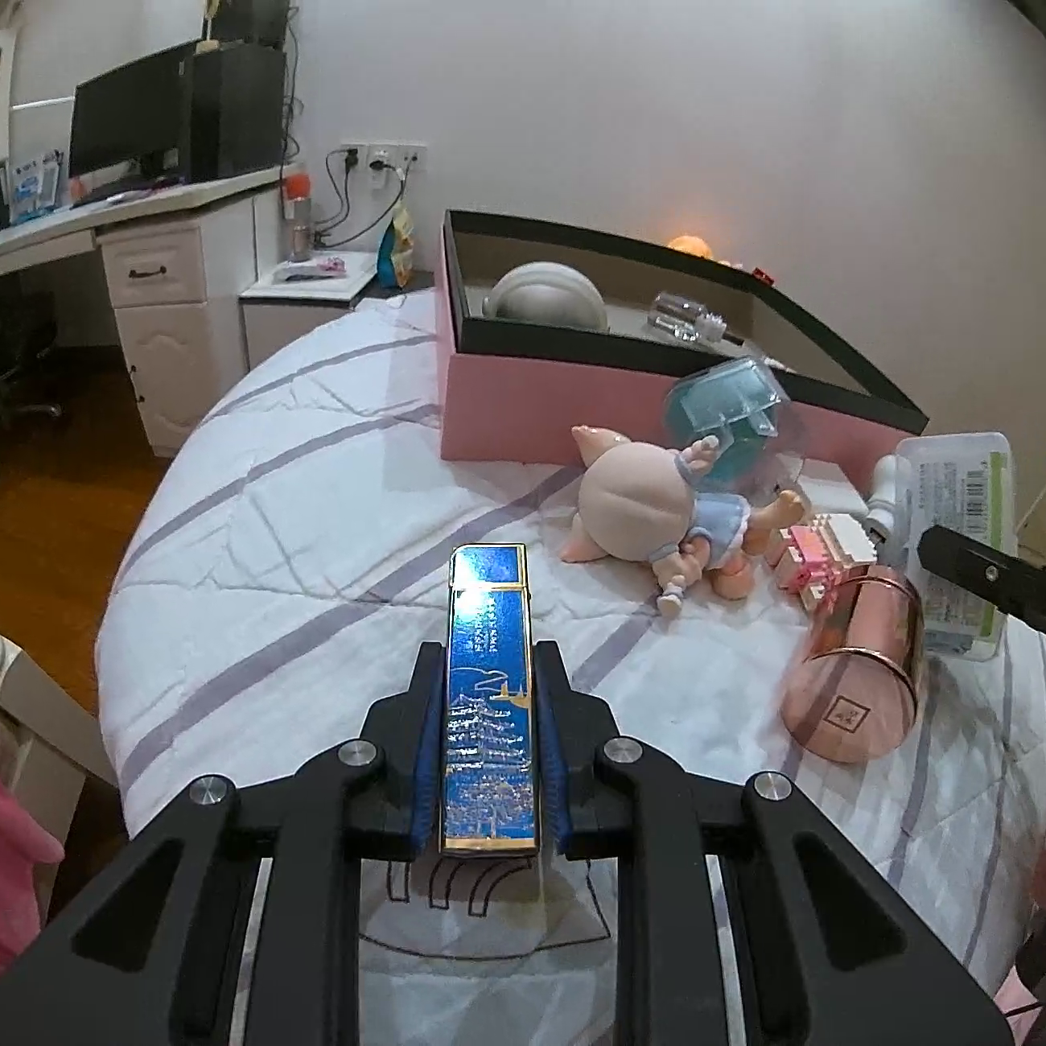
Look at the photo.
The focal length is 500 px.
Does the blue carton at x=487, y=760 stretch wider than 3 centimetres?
no
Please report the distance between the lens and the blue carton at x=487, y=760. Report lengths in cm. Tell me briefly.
Close to 8.7 centimetres.
